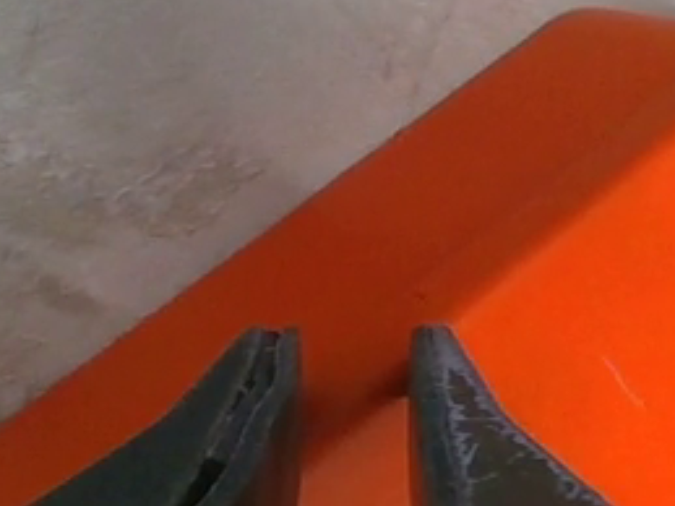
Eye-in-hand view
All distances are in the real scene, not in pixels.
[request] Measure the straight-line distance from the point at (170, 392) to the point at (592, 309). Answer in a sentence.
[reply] The estimated distance from the point at (592, 309) to the point at (170, 392) is 66 millimetres.
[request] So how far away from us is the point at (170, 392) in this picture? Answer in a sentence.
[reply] The point at (170, 392) has a depth from the camera of 179 millimetres.
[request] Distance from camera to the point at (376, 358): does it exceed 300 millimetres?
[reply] No
